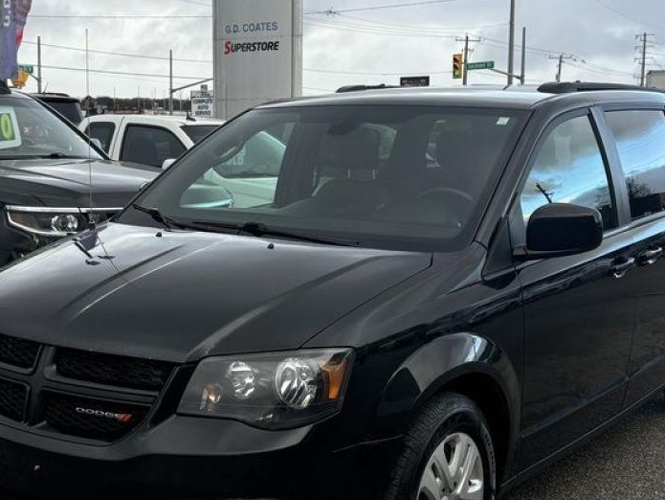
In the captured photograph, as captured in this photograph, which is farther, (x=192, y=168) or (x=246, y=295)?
(x=192, y=168)

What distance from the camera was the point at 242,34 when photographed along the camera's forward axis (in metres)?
19.0

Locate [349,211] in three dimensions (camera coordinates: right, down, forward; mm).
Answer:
(63, -144, 3847)

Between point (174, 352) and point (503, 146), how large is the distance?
1627 mm

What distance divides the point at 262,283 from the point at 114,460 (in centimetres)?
71

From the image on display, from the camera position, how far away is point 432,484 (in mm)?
3189

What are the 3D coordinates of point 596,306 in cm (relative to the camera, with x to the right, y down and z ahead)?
(105, 22, 414)

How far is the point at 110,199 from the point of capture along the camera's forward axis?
6041 millimetres

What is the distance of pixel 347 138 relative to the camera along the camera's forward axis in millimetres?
4228

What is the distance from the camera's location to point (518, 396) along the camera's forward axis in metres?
3.58

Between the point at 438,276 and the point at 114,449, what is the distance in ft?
3.78

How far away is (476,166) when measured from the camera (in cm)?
382

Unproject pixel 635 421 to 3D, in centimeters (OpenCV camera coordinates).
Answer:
(164, 93, 565)

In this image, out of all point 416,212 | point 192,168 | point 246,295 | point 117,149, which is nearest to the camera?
point 246,295

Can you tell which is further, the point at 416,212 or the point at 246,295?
the point at 416,212

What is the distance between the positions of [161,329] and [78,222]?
3.03 metres

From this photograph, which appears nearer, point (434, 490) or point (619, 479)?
point (434, 490)

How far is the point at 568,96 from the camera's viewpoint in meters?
4.36

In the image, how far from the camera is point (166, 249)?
3.59 m

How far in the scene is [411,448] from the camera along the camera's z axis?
9.91 ft

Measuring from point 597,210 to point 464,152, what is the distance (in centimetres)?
73

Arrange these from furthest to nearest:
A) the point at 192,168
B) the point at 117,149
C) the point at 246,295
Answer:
the point at 117,149 > the point at 192,168 > the point at 246,295

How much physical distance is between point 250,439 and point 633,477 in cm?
254
